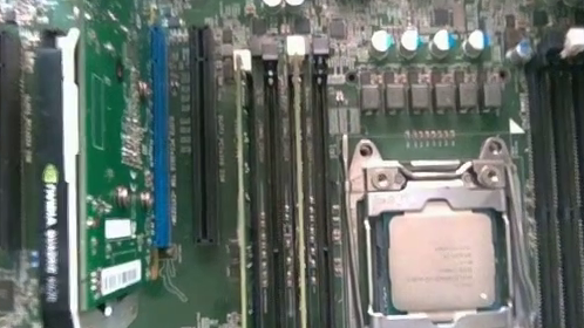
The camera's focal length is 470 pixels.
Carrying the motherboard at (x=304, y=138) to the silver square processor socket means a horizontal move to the right in the frame.
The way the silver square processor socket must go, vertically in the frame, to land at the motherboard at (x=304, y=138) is up.
